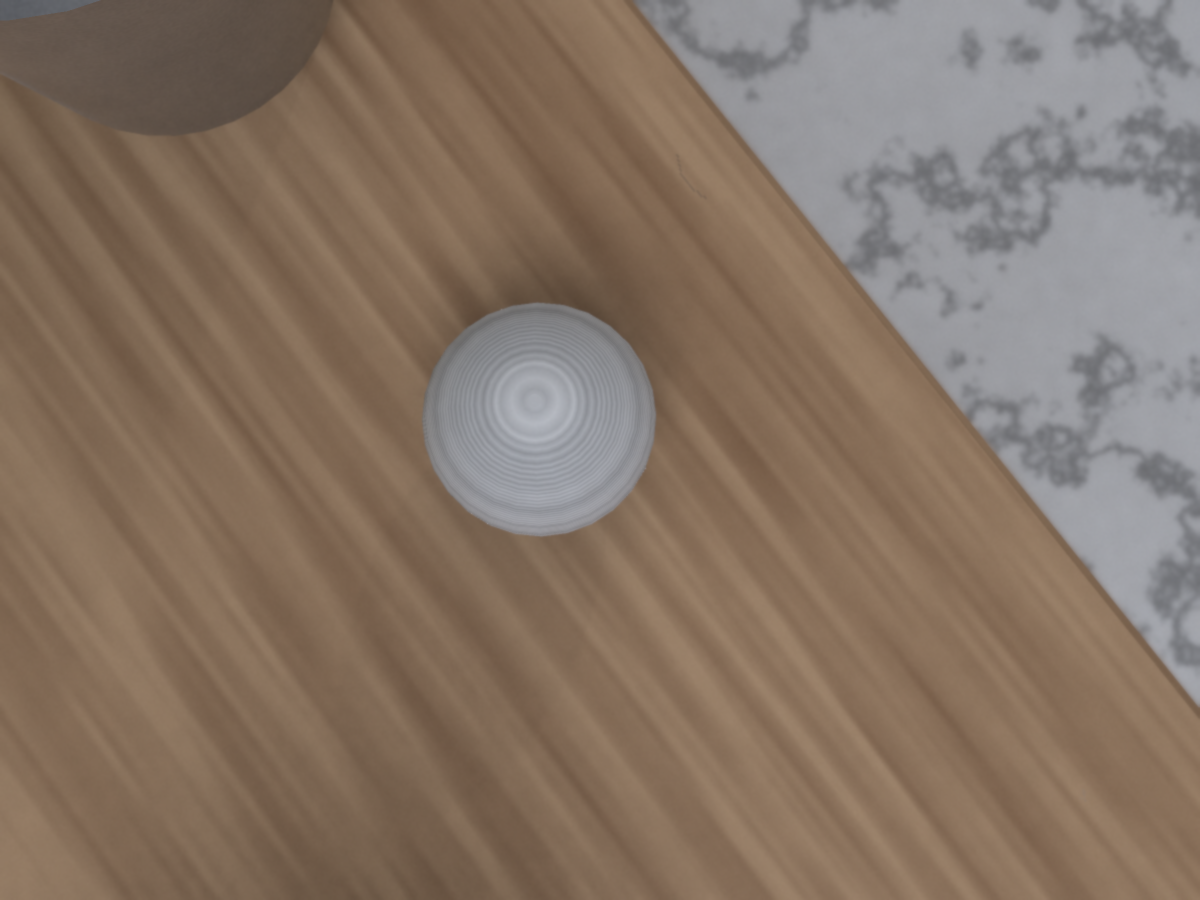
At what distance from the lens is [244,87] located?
28.7 cm

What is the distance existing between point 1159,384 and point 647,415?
0.962 meters

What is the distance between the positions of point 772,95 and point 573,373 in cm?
95.8

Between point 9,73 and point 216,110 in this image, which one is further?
point 216,110

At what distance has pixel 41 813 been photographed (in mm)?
288

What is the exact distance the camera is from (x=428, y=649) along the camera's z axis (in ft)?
0.956

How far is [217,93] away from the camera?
28.2 centimetres

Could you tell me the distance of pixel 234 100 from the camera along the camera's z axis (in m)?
0.291

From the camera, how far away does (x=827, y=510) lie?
0.967 ft

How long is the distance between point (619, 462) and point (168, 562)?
89mm

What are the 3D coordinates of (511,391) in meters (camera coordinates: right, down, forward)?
(-0.014, -0.009, 0.258)

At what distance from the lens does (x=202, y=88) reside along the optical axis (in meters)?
0.275

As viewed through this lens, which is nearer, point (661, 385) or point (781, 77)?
point (661, 385)

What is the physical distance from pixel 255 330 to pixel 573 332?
6.9cm

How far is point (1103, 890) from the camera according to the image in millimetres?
286

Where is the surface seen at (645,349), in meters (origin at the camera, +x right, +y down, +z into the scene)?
(0.008, -0.019, 0.299)
